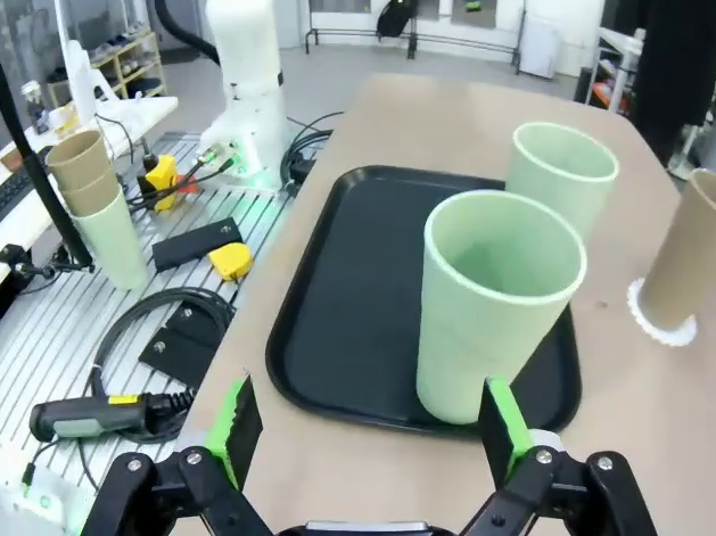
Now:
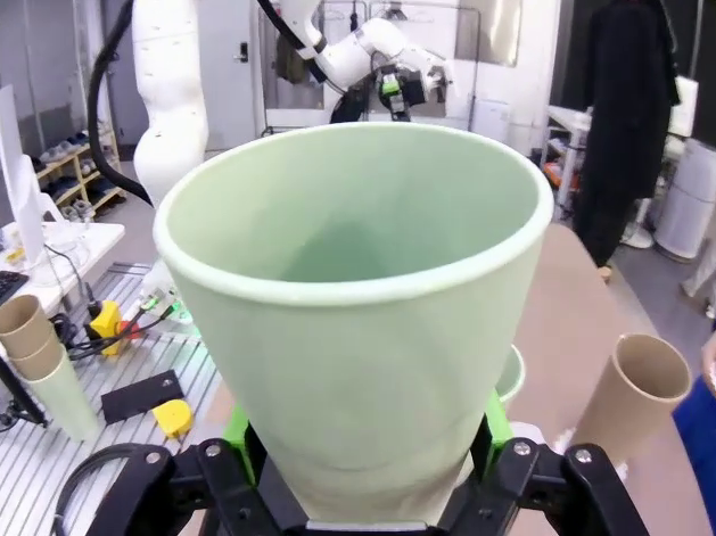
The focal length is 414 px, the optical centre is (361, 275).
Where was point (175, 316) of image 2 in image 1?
[234, 171]
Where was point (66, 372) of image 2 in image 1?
[120, 210]
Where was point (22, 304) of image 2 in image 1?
[81, 138]
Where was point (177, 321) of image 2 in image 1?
[235, 176]
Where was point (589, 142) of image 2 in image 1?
[640, 62]
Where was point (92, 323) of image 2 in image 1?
[147, 175]
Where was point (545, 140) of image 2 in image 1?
[596, 60]
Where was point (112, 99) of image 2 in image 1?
[150, 6]
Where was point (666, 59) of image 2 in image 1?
out of view
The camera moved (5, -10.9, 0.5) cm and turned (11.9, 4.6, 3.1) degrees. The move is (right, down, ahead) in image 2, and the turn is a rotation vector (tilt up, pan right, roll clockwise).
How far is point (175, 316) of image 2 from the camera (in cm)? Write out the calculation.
Match in image 1: (234, 171)
Lens distortion: too large to triangulate
Depth ~ 73.7 cm
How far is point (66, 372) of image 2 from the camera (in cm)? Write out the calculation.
Match in image 1: (120, 210)
Lens distortion: too large to triangulate
Depth ~ 47.7 cm
